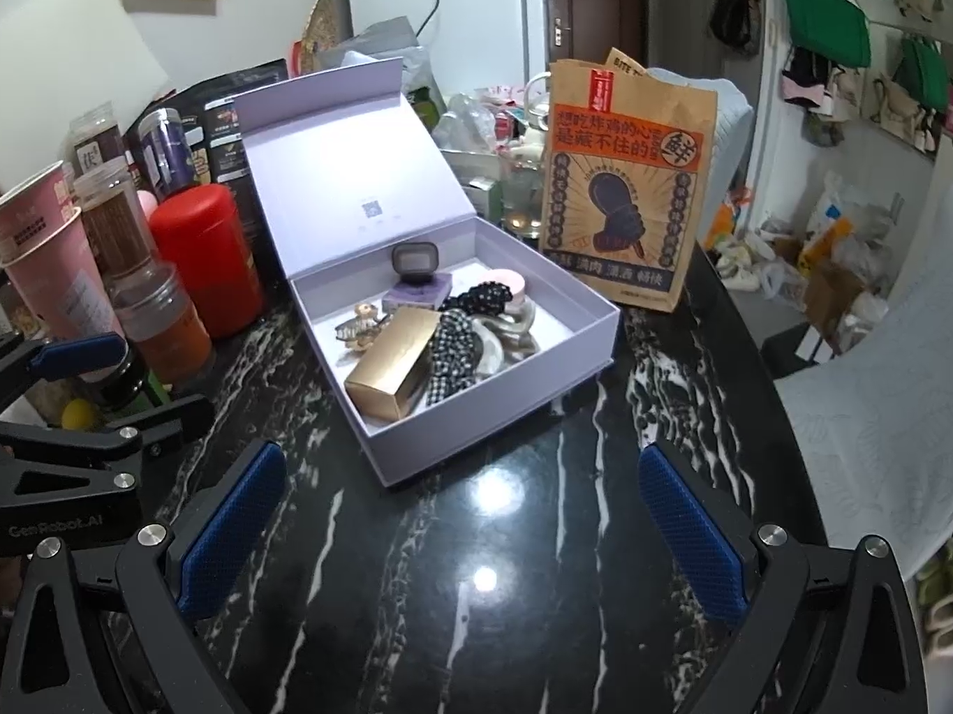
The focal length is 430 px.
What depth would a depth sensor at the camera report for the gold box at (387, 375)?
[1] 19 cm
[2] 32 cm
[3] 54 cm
[2] 32 cm

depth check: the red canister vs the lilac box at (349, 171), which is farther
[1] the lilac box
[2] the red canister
[1] the lilac box

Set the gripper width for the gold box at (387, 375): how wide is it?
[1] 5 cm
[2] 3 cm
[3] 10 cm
[1] 5 cm

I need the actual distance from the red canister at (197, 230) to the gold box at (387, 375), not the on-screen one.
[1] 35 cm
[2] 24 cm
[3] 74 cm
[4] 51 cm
[2] 24 cm

